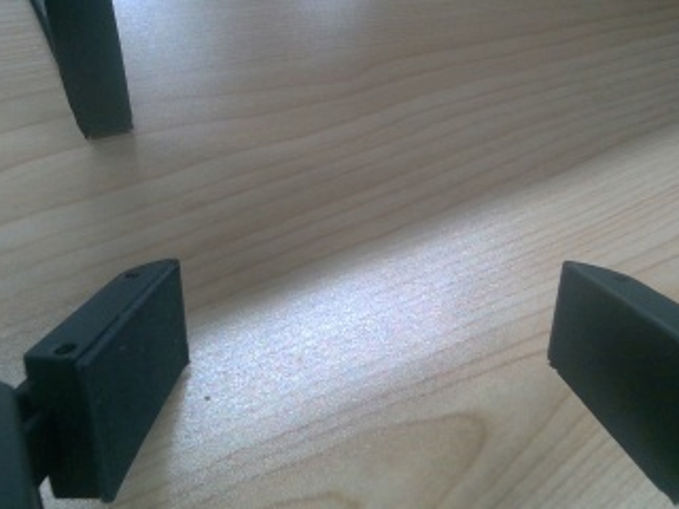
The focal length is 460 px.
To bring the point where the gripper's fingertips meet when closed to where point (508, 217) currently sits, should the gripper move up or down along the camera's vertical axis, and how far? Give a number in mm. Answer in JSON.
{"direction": "up", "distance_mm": 20}

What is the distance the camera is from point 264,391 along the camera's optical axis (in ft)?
0.341

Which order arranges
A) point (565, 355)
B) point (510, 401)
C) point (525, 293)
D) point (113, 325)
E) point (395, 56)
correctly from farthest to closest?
point (395, 56), point (525, 293), point (510, 401), point (565, 355), point (113, 325)

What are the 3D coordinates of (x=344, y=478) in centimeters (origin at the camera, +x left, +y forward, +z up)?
(-0.1, 9.7, -4.8)

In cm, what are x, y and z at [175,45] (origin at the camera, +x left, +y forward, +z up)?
(6.0, 16.5, 7.6)

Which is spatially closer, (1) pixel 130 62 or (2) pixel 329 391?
(2) pixel 329 391

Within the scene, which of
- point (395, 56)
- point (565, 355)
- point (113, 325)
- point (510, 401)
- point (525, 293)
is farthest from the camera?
point (395, 56)

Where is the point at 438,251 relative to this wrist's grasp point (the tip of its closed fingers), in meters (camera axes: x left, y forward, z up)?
(-0.022, 0.024, 0.008)

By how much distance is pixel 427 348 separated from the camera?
11.9 cm

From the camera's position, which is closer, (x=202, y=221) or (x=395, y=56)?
(x=202, y=221)

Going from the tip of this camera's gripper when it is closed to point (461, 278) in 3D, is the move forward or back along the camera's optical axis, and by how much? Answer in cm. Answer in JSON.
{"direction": "forward", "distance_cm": 2.1}

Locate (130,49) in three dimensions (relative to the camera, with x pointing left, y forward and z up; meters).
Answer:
(0.073, 0.158, 0.071)

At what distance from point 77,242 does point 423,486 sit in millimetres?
100

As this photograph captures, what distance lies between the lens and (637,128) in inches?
7.91

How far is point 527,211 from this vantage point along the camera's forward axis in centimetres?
15.6

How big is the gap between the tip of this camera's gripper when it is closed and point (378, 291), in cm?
1.3

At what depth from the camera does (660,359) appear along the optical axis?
72 mm

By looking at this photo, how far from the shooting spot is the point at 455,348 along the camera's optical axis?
121 millimetres

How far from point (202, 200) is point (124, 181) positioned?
2.2 cm

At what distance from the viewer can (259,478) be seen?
0.094 m

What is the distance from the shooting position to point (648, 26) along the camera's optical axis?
26.4cm

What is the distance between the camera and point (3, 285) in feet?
0.340

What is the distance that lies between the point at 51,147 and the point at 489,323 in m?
0.132

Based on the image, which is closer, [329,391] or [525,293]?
[329,391]

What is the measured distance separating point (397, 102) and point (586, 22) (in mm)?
152

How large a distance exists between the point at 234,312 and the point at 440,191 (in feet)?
0.259

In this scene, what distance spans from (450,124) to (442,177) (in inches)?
1.16
